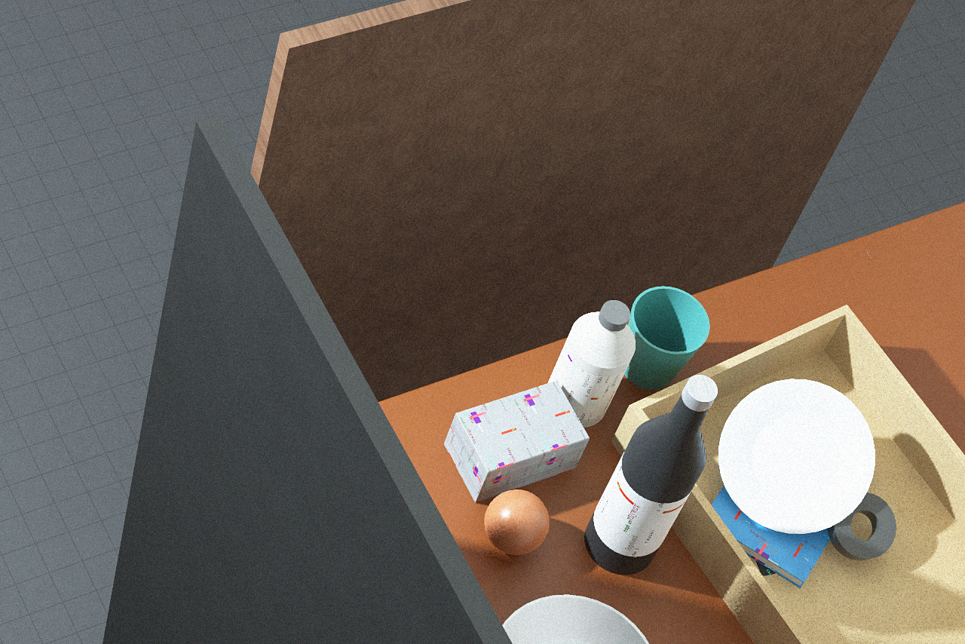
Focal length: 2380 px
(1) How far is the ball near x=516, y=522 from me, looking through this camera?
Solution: Around 238 cm
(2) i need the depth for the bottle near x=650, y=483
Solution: Around 229 cm
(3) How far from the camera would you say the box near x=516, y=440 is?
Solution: Around 243 cm
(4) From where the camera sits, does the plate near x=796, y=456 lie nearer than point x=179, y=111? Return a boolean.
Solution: True
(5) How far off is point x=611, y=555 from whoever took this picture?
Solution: Around 241 cm
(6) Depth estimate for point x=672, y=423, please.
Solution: Around 226 cm
